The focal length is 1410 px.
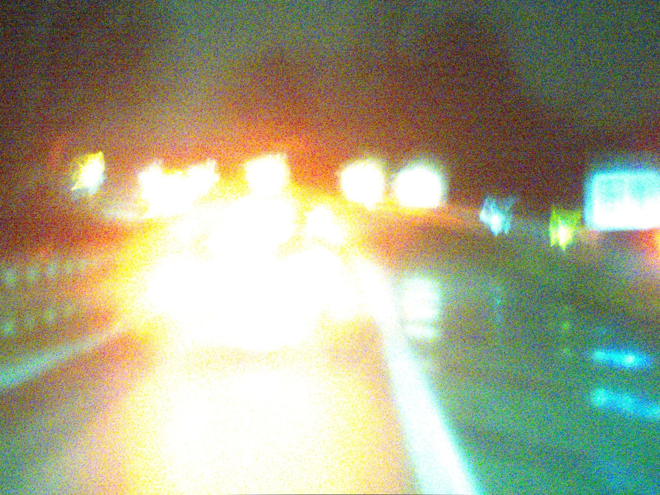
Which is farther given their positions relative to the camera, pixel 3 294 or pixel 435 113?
pixel 435 113

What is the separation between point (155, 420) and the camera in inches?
422

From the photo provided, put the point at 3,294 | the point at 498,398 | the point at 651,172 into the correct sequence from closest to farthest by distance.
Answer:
1. the point at 498,398
2. the point at 3,294
3. the point at 651,172

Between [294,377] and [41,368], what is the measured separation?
2956 millimetres

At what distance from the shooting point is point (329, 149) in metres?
71.8

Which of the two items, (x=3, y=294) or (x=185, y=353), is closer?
(x=185, y=353)

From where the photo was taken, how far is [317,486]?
827 centimetres

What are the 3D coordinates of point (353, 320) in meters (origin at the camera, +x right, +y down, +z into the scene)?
(0.24, 0.74, 14.42)

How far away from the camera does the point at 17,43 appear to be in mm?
31257

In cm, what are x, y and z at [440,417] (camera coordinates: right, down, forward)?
(86, 131, 1100)

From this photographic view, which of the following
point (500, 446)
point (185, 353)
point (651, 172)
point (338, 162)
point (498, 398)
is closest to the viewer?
point (500, 446)

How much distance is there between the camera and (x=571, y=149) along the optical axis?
3259 cm

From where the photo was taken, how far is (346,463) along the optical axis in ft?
29.3

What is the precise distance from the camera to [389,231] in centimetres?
6265

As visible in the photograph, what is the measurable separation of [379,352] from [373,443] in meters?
6.71

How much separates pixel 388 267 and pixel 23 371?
57.6 meters

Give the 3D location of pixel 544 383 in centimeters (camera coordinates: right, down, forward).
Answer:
(204, 128, 1343)

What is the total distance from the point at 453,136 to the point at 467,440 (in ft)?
174

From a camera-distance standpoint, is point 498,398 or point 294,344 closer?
point 498,398

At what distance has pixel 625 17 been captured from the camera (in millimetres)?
32178

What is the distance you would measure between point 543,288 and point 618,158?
3447 millimetres

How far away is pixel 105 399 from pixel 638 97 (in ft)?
73.0

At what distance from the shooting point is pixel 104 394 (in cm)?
1264
